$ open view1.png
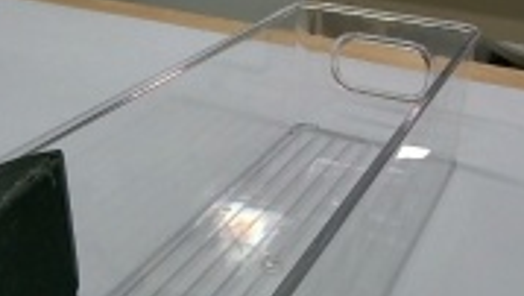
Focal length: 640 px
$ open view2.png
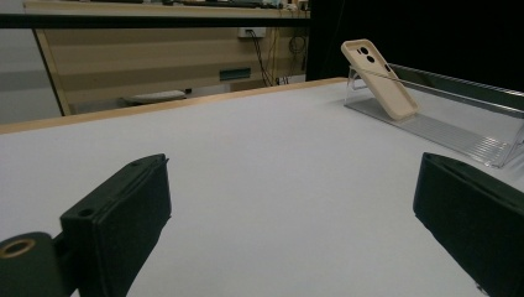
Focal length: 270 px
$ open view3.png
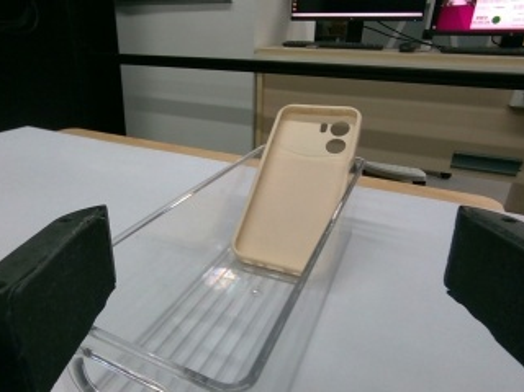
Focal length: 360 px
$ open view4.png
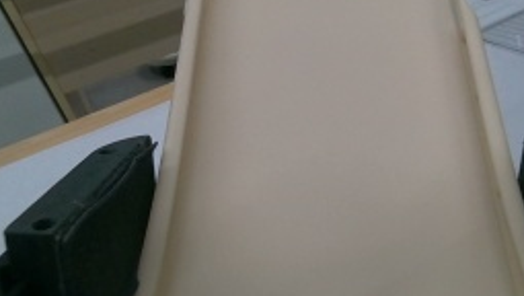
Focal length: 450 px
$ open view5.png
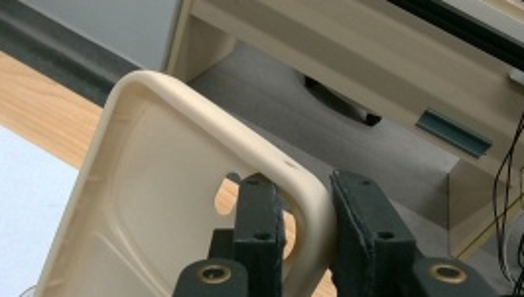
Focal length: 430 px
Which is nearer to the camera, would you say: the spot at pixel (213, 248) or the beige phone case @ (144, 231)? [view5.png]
spot at pixel (213, 248)

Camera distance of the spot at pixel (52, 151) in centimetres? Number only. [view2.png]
31.5

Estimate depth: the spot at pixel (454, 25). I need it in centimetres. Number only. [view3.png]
150.8

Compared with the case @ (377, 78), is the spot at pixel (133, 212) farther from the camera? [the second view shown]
no

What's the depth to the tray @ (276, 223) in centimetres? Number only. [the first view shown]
28.1

